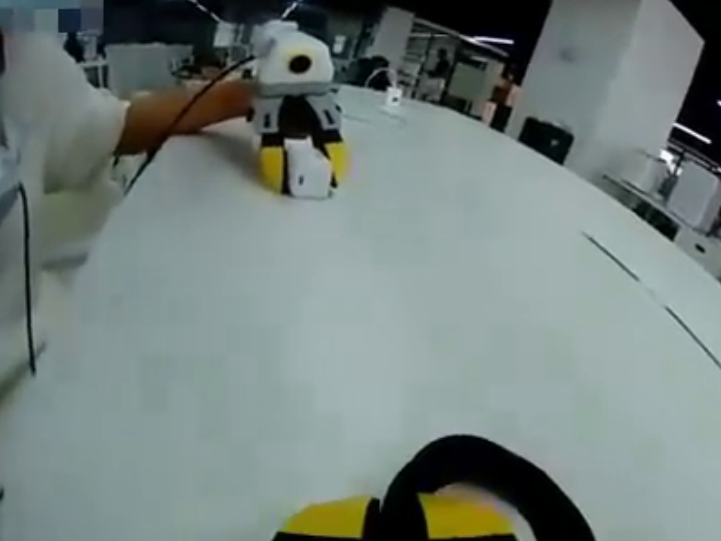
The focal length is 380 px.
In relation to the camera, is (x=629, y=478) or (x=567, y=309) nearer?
(x=629, y=478)

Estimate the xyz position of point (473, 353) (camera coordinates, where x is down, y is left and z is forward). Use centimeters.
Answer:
(4.6, -6.4, 20.8)

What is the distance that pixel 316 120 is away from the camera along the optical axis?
14.54 inches

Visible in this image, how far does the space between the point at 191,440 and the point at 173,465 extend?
0.013 meters

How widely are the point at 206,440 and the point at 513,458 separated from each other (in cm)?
11.8

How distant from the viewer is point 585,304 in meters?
0.318

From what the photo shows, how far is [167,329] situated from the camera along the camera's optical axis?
0.170 metres

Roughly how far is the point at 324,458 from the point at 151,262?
0.167m

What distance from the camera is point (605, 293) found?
362mm

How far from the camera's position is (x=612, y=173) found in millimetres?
2279

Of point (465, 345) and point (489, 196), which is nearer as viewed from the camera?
point (465, 345)

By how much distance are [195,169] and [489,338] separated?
35.6cm

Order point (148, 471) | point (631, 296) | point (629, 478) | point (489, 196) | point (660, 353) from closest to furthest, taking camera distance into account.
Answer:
point (148, 471)
point (629, 478)
point (660, 353)
point (631, 296)
point (489, 196)

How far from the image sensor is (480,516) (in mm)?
83

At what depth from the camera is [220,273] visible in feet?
0.734

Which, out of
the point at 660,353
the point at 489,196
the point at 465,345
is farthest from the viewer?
the point at 489,196

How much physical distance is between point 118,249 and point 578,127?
3.037m

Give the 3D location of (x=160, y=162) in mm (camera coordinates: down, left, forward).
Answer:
(-139, 242, 410)

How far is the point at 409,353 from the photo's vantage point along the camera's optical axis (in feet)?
0.640

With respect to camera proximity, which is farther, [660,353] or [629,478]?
[660,353]

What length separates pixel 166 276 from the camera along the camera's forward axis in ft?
0.683

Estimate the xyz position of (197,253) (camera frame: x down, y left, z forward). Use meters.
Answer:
(-0.014, 0.108, 0.239)

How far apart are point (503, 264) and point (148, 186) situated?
0.354 meters
